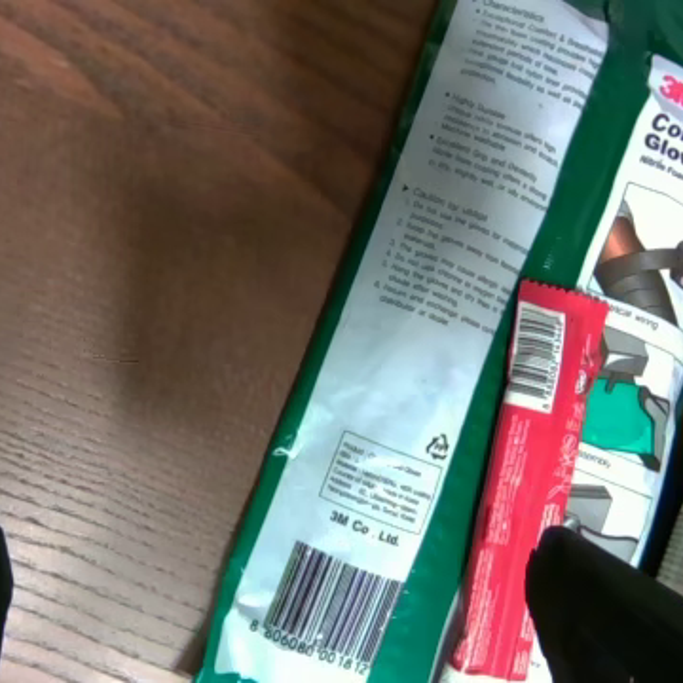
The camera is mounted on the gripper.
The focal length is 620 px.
Seen from the camera, in which direction would pushing the green pack at (598, 122) sideways first bring it nearer to the black printed barcode at (332, 604): right or left? left
If the gripper ignored the item closer to the image's top edge, which of the green pack at (598, 122) or the black printed barcode at (332, 604) would it pick? the black printed barcode
Would pulling the black printed barcode at (332, 604) toward the green pack at (598, 122) mean dragging it to the left in the image? no
If detections are sorted by top-left-origin y in ascending order, which comes first, the green pack at (598, 122) or the black printed barcode at (332, 604)? the green pack
